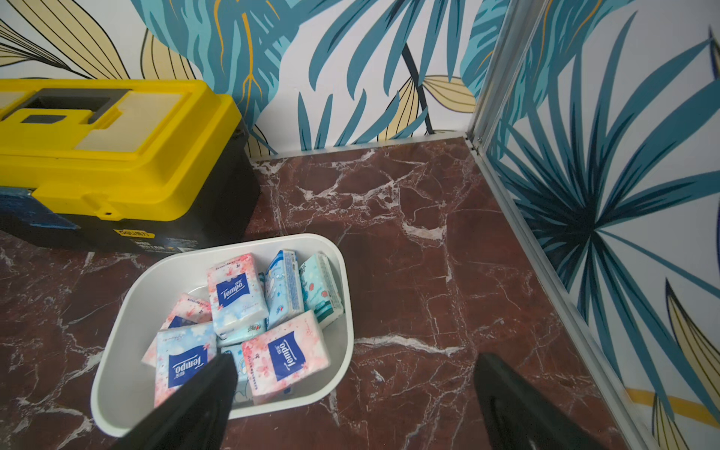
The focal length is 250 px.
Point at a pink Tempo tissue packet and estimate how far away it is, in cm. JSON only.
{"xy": [286, 353], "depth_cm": 24.5}
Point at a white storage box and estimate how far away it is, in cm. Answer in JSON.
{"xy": [123, 385], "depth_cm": 24.7}
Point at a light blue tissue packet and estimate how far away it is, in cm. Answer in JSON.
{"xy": [283, 293], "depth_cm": 28.2}
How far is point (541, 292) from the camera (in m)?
0.32
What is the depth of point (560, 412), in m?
0.07
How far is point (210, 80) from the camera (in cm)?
40.9
